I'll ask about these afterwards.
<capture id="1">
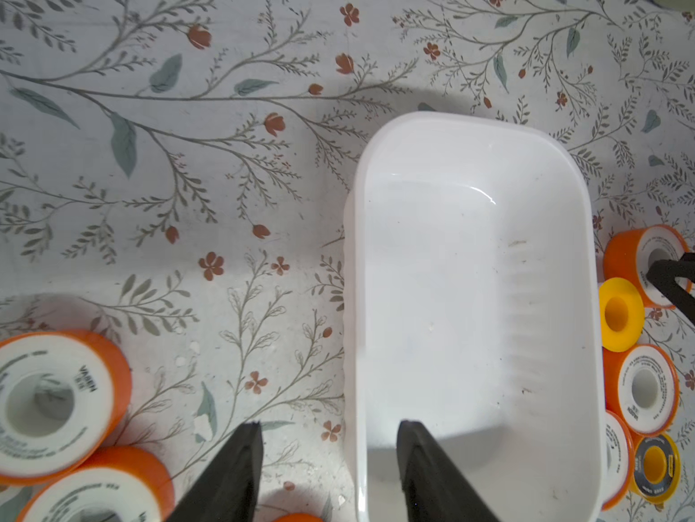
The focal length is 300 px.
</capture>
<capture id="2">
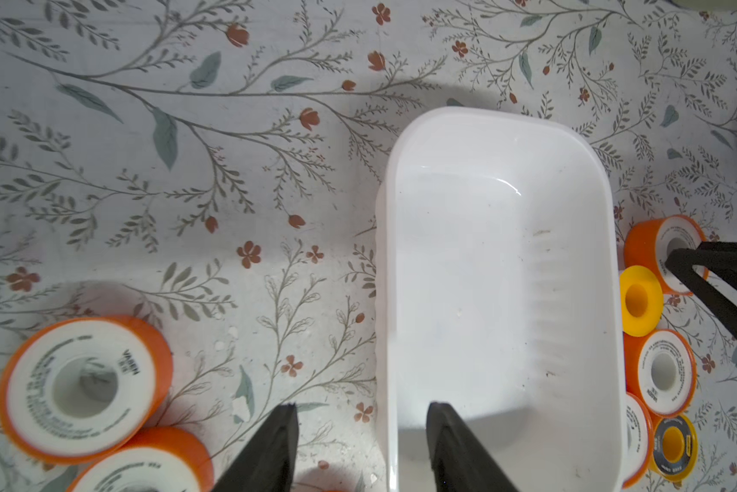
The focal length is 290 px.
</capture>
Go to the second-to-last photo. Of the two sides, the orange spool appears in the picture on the left.
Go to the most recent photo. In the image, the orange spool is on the left.
